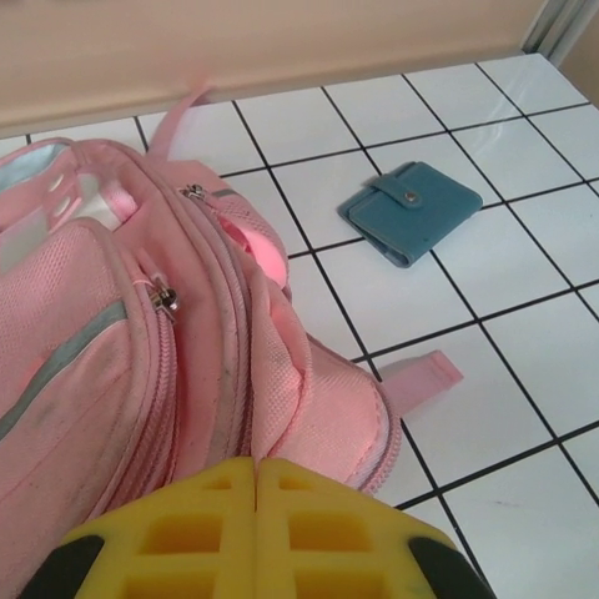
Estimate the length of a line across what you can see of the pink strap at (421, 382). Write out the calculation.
Actual size: about 3.3 cm
Opposite edges: (408, 358), (431, 400)
Size in pixels = sqrt((431 - 408)^2 + (400 - 358)^2) = 48 px
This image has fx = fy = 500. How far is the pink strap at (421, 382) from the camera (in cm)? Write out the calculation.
Distance = focal length * actual size / size in pixels = 500 * 3.3 / 48 = 34.4 cm
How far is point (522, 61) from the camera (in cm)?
58.1
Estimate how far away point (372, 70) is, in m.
0.558
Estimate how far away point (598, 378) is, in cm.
36.9
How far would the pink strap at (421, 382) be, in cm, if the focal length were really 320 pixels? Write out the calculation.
Distance = focal length * actual size / size in pixels = 320 * 3.3 / 48 = 22.0 cm
